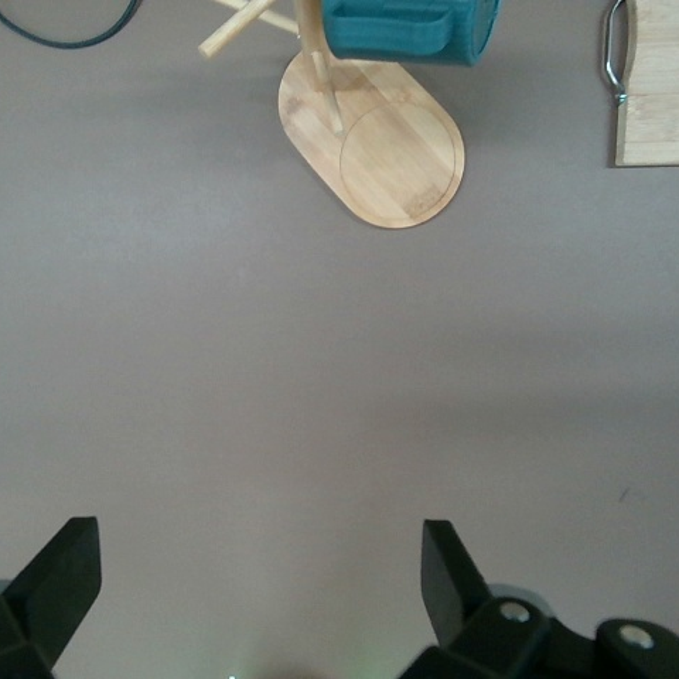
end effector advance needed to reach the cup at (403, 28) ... 0.183 m
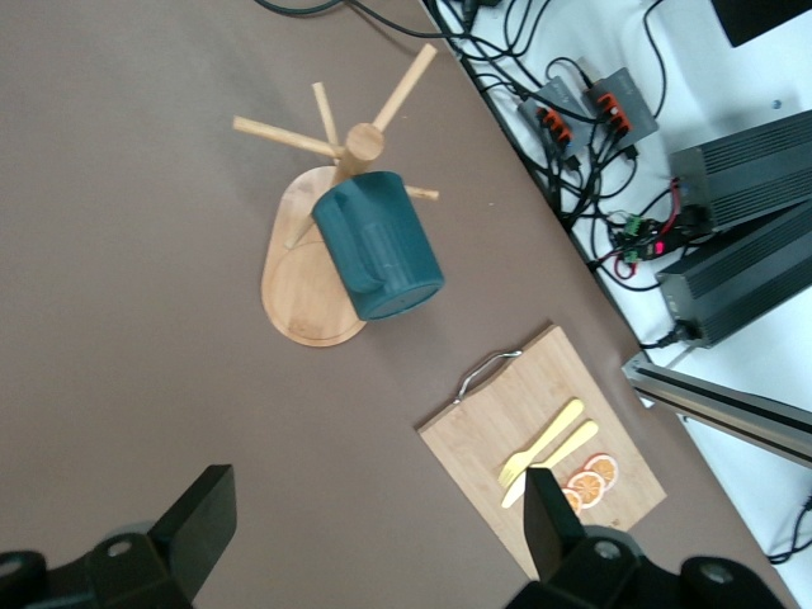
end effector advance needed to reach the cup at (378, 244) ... 0.201 m
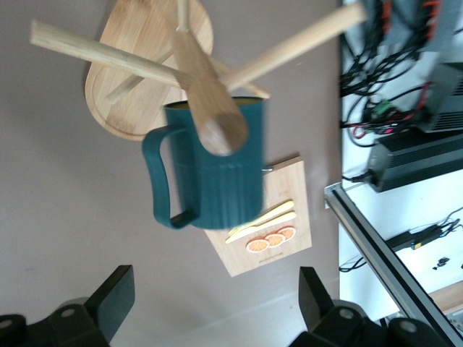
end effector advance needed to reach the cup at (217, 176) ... 0.014 m
